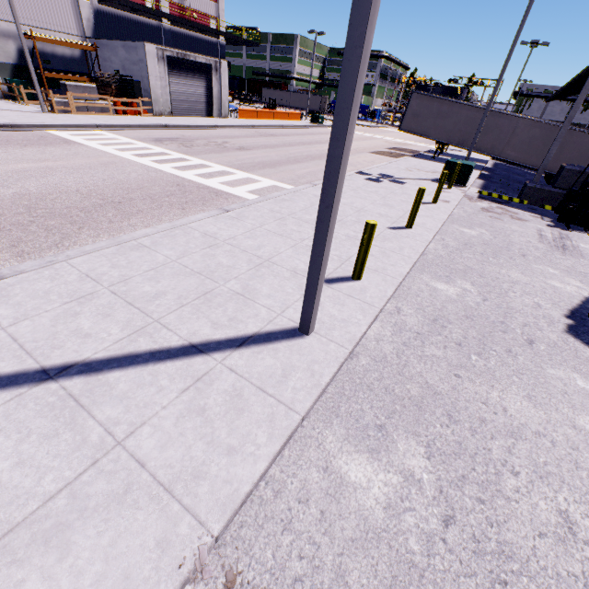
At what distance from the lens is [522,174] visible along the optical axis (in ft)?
90.5

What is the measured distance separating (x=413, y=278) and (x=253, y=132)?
25.4 metres

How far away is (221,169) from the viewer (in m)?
13.3

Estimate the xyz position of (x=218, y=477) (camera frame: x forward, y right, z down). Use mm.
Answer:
(2637, -680, 1636)

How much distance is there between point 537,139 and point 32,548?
2829 centimetres

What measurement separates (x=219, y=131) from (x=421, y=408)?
1050 inches

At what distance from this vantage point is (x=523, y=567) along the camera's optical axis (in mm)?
2475

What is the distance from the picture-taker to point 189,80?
1060 inches

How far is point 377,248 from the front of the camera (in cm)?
730

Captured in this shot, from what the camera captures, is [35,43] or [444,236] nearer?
[444,236]

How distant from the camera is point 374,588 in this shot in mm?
2256

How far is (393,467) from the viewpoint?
304 centimetres

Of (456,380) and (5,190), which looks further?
(5,190)

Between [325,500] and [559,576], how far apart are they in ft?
6.52

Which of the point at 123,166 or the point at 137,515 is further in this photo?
the point at 123,166

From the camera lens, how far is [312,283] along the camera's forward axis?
3.87 m

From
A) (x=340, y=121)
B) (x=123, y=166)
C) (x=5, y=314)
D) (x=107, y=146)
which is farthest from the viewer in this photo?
(x=107, y=146)

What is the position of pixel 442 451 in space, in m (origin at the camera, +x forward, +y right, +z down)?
(3.25, 1.63, 1.73)

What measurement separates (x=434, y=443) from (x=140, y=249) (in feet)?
19.3

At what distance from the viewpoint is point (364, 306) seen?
5160 mm

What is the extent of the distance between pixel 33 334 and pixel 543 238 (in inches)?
536

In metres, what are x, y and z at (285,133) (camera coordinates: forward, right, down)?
(28.41, -0.84, -15.49)

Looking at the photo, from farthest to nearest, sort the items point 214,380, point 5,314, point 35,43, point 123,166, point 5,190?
point 35,43 > point 123,166 > point 5,190 > point 5,314 > point 214,380
